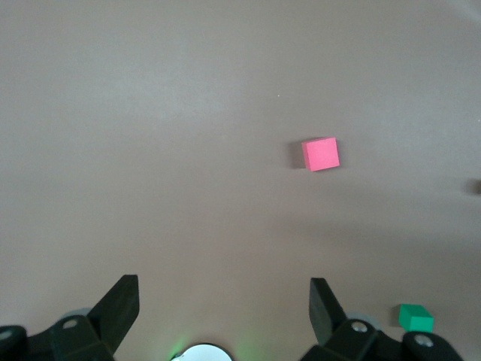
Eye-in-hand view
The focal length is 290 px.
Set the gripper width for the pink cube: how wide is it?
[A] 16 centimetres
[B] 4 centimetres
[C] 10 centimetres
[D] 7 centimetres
[D] 7 centimetres
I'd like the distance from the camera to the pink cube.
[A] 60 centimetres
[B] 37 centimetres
[A] 60 centimetres
